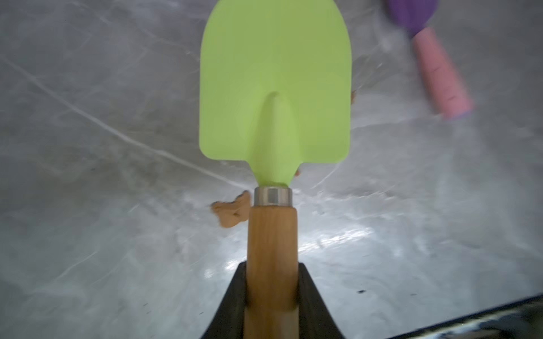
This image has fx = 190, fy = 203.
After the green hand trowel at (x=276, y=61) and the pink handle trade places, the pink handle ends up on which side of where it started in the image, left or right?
left

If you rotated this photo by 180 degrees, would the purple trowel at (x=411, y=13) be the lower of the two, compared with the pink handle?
yes

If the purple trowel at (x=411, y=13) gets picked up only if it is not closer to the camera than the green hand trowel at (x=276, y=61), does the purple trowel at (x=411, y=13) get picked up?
yes

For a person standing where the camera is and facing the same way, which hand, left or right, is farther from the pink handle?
left

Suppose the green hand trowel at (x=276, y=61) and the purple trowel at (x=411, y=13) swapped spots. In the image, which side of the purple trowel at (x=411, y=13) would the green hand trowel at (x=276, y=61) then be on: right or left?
right

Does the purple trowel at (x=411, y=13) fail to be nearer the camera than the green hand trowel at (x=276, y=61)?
yes

